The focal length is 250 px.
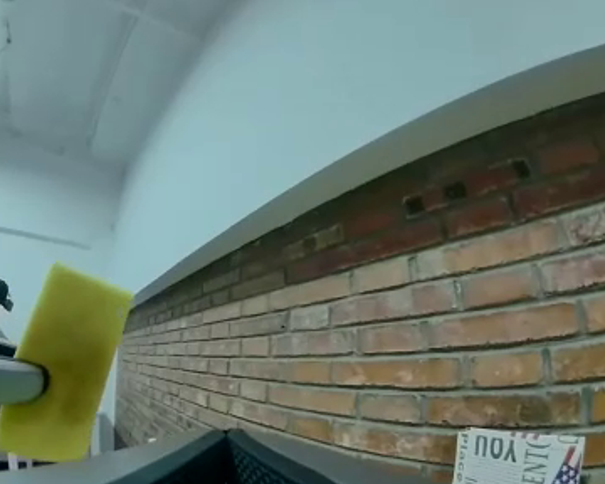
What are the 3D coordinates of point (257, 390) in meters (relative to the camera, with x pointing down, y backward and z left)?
(0.380, -0.572, 0.101)

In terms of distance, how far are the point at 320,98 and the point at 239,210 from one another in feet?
0.984

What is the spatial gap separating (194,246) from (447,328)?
2.184 ft

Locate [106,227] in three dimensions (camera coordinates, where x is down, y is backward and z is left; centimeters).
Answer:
(-24.7, -207.0, 188.2)

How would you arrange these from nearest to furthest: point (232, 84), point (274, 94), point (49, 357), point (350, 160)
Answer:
point (49, 357)
point (350, 160)
point (274, 94)
point (232, 84)

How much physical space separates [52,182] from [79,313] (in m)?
2.817

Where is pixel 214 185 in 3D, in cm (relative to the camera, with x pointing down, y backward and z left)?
(-17.5, -74.0, 25.3)

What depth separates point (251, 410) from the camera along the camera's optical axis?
0.560 m

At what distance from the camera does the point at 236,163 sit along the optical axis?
0.682 meters

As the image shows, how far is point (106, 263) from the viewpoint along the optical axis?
195.2 cm

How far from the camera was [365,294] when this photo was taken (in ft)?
1.624

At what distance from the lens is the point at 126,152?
2.244m

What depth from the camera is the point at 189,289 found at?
3.213 feet

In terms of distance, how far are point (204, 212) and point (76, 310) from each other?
63.2 centimetres

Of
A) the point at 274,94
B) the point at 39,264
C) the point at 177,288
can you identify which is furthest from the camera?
the point at 39,264

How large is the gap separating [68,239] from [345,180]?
249.6 cm

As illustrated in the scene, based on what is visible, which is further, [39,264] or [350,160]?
[39,264]

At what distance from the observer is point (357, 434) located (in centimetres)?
39.2

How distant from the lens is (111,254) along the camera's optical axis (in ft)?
6.174

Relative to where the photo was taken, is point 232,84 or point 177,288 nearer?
point 232,84

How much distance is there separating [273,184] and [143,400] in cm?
135.7

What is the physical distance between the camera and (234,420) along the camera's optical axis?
1.906 ft

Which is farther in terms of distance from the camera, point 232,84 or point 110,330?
point 232,84
